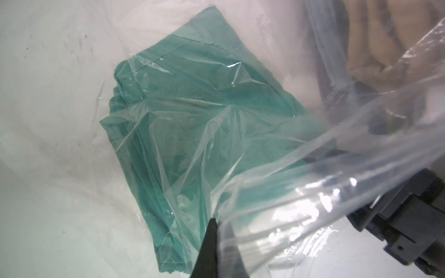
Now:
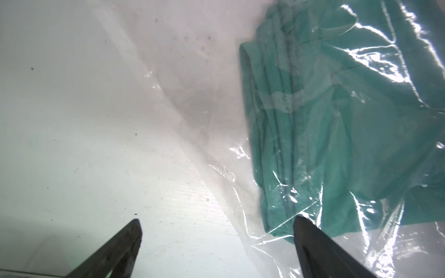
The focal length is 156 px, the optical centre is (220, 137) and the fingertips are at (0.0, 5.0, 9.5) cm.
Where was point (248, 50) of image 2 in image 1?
[107, 122]
